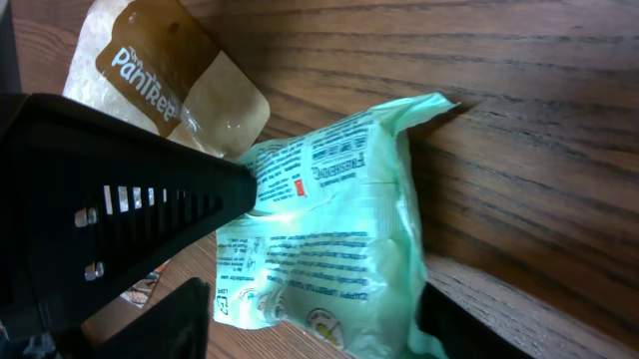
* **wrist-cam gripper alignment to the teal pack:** 0.2 cm to the right, 0.0 cm up
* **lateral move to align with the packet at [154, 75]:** 9.3 cm to the left
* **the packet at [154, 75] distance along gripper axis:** 11.8 cm
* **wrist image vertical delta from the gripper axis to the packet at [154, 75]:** 4.9 cm up
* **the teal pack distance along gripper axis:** 1.2 cm
